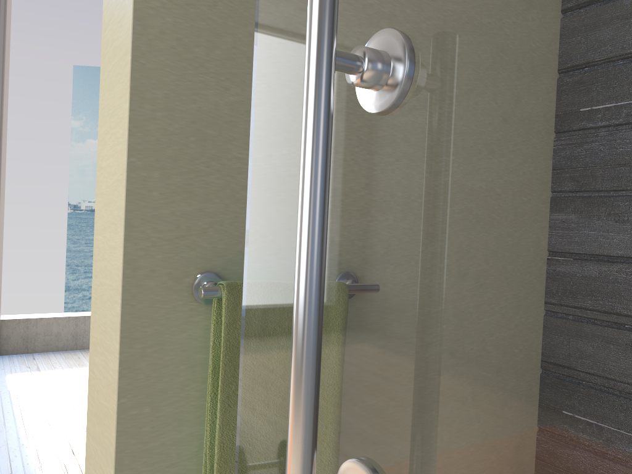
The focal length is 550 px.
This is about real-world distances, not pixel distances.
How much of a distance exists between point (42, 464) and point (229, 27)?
2.20 m

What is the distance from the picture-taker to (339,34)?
0.34 meters

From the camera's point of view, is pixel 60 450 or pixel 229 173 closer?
pixel 229 173

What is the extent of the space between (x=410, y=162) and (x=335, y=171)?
0.07 m

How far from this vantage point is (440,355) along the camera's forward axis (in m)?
0.26

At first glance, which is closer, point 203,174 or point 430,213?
point 430,213

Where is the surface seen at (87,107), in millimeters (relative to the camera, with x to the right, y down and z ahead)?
(-13571, -7674, 32483)

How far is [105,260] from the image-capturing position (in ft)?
2.58

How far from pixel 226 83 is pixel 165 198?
0.18 meters

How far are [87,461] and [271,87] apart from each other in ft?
2.35

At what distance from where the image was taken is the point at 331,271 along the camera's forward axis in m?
0.34

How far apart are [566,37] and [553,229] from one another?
74mm

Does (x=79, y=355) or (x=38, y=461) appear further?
(x=79, y=355)

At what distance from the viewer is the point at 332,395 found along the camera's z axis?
34cm

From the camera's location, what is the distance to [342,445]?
1.07 feet

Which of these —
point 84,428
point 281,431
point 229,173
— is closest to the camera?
point 281,431

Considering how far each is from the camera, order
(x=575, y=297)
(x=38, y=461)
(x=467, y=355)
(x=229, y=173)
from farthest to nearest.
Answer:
(x=38, y=461)
(x=229, y=173)
(x=467, y=355)
(x=575, y=297)

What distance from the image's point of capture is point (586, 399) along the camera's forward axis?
0.20m

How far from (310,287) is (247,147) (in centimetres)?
54

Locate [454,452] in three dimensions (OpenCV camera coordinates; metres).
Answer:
(0.06, 0.10, 0.25)

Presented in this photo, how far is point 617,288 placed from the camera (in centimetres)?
19

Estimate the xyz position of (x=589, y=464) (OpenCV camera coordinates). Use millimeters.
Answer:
(99, 82, 198)

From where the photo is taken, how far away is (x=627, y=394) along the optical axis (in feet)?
0.62
